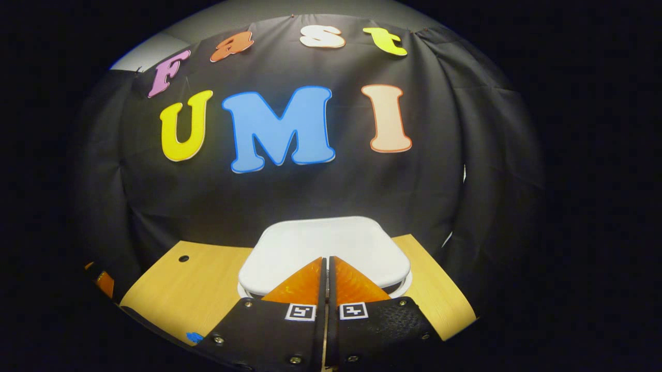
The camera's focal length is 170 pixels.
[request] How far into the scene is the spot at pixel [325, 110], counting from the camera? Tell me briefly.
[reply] The range from the camera to the spot at pixel [325, 110] is 47.7 cm.
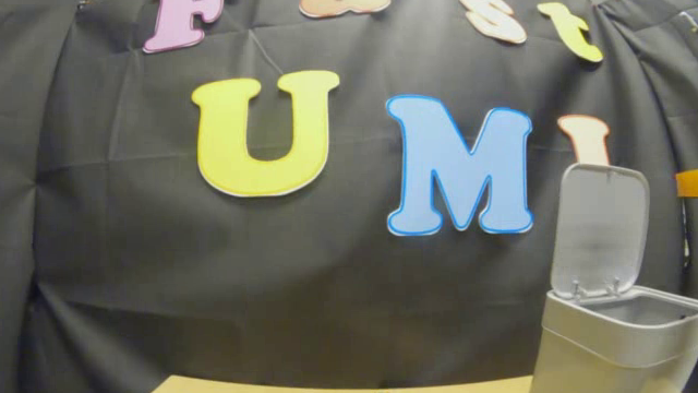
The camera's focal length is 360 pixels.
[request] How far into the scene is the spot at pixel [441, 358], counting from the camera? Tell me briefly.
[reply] The range from the camera to the spot at pixel [441, 358] is 66.9 cm.
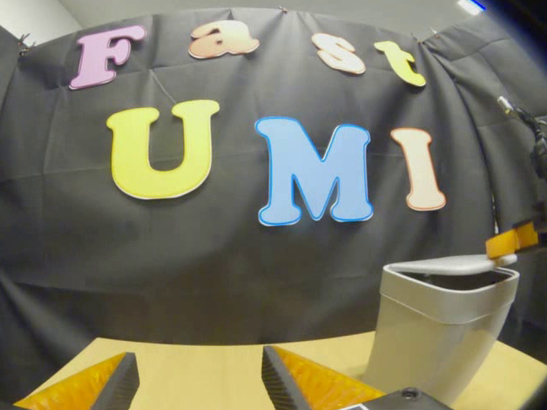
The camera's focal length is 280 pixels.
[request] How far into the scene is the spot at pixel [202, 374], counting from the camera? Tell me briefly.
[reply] The range from the camera to the spot at pixel [202, 374] is 47.4 cm.
